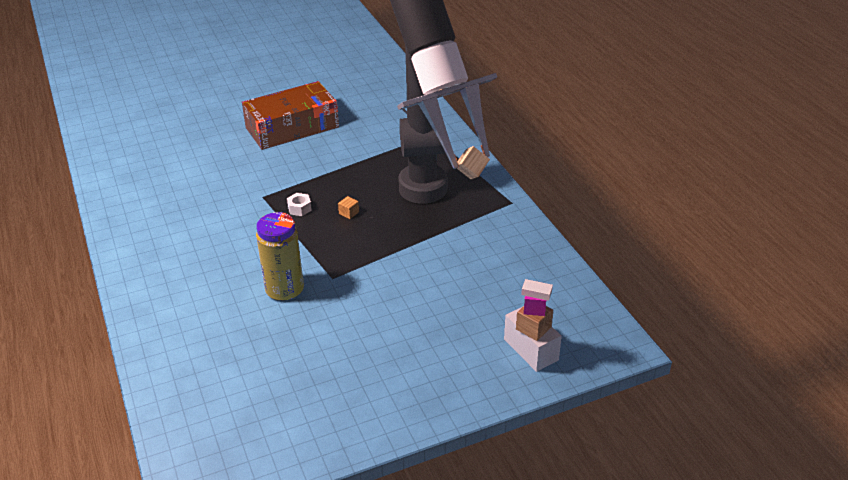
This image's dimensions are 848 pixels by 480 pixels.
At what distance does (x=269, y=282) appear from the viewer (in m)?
1.473

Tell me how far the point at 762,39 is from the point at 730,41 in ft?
0.483

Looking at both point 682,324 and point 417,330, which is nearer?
point 417,330

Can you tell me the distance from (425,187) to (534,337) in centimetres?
43.0

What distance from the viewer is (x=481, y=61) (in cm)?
402.9

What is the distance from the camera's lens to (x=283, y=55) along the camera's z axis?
212.9 cm

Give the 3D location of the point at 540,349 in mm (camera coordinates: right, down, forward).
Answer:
(169, 158, 1347)

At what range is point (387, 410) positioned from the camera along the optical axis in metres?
1.321

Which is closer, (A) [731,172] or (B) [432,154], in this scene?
(B) [432,154]

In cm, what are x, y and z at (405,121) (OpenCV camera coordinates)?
(-3.2, -20.7, 162.2)

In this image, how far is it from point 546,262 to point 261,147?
2.058ft

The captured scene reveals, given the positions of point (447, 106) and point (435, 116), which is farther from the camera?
point (447, 106)

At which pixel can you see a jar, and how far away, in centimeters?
(279,256), 143.3 centimeters

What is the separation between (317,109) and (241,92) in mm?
252

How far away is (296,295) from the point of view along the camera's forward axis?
149.7cm

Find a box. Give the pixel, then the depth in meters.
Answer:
(290, 115), 1.818 meters

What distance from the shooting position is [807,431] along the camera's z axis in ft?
8.089

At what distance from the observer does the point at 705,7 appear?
14.456ft

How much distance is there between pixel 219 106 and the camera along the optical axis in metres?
1.961
